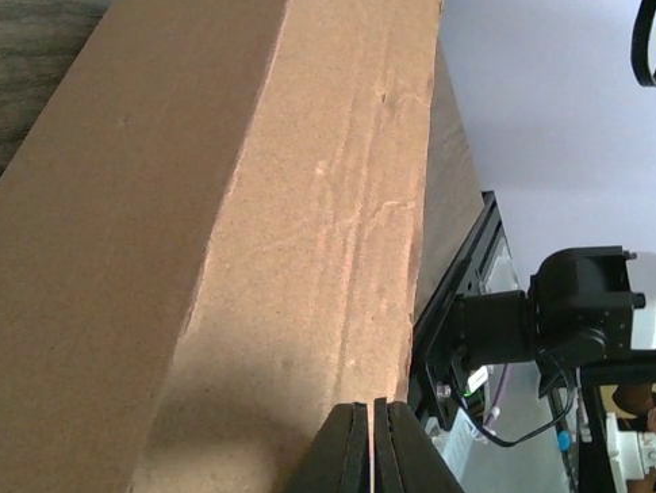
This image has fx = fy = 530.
<question>Looking at this photo, what's the depth of the point at 349,160?</question>
<answer>approx. 12.0 cm</answer>
<question>Looking at this photo, what's the depth of the point at 34,164?</question>
<answer>approx. 15.2 cm</answer>
<question>Looking at this photo, what's the depth of the point at 645,38?</question>
<answer>approx. 21.0 cm</answer>
<question>Looking at this photo, what's the depth of the point at 334,104?</question>
<answer>approx. 12.2 cm</answer>
<question>Looking at this photo, what's the depth of the point at 373,377?</question>
<answer>approx. 10.8 cm</answer>
<question>Looking at this photo, what's the depth of the point at 507,30?</question>
<answer>approx. 65.2 cm</answer>
